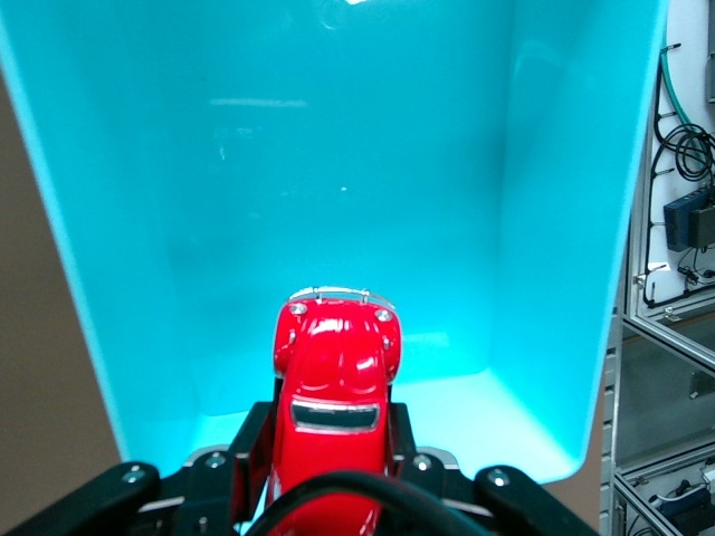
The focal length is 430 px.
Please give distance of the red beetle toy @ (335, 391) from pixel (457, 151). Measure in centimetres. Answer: Approx. 16.9 centimetres
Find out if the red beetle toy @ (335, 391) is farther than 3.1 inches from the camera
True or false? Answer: True
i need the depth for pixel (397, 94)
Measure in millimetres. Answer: Approx. 229 millimetres
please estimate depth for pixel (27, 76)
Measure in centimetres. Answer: Approx. 14.2 centimetres
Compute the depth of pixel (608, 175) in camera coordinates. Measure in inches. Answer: Approx. 7.8 inches
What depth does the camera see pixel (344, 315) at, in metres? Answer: Approx. 0.148 metres
